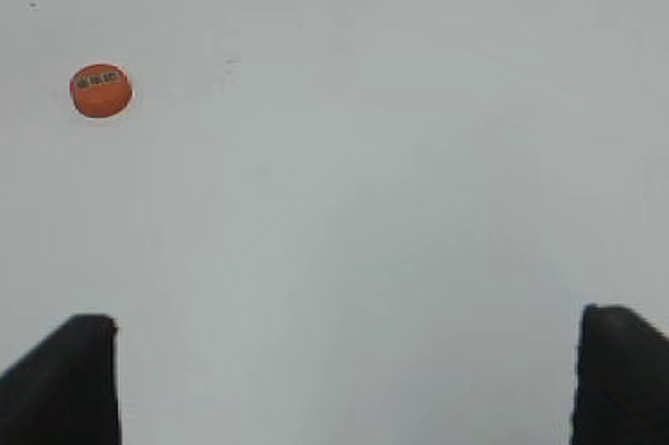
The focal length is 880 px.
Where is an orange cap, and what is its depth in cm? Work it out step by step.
Pixel: (99, 86)
Edges: (74, 103), (127, 77)
Size in the image = sqrt((127 - 74)**2 + (103 - 77)**2) = 59 px
Actual size ~ 3.0 cm
Depth = focal length * actual size / size in the image = 880 * 3.0 / 59 = 44.7 cm
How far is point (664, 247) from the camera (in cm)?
41.3
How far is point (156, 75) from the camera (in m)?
0.47
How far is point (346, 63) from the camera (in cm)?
48.3
